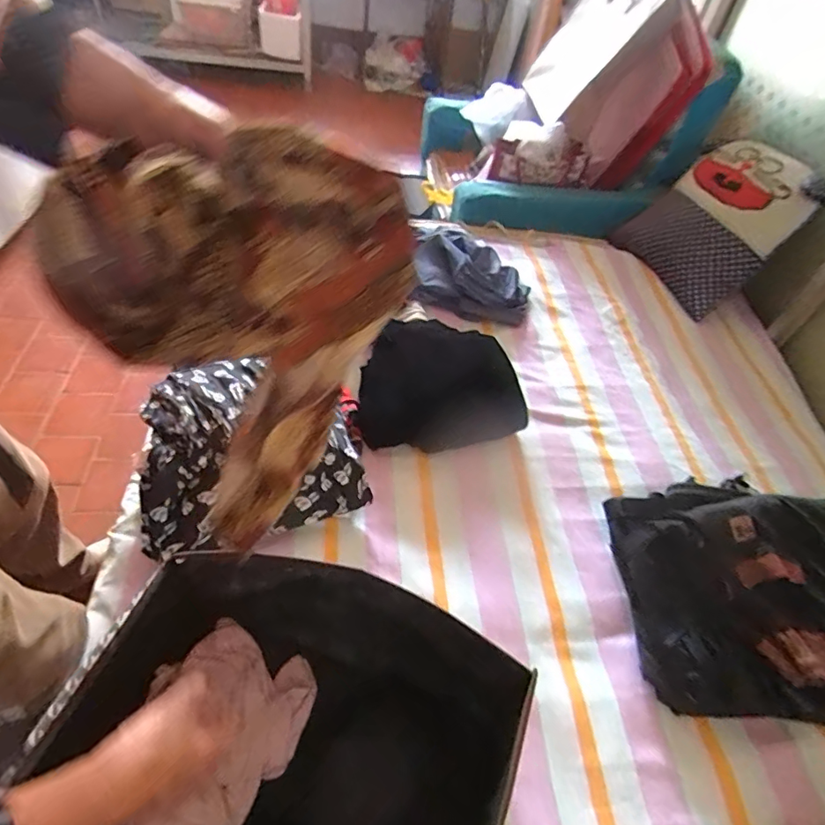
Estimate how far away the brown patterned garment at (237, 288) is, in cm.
44.0
